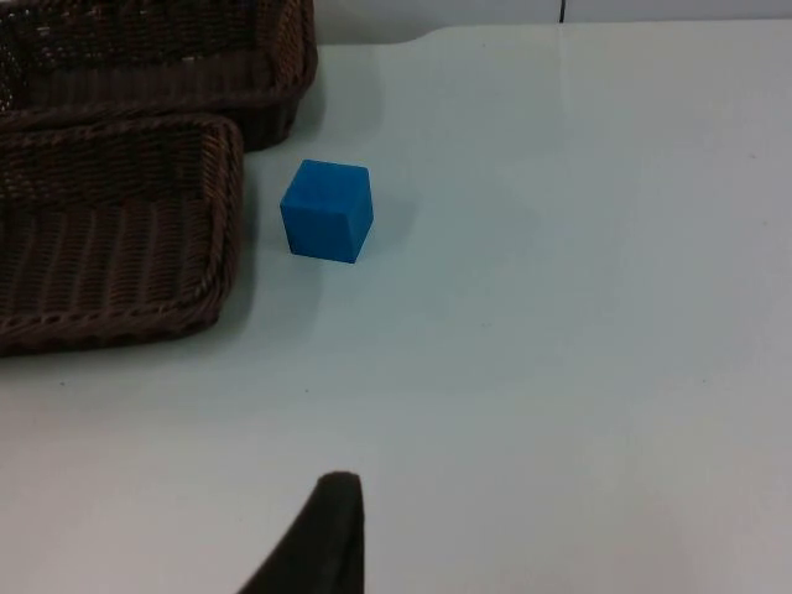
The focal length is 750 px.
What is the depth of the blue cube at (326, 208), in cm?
52.9
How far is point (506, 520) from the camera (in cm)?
40.7
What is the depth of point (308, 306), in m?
0.515
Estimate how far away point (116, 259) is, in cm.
53.7
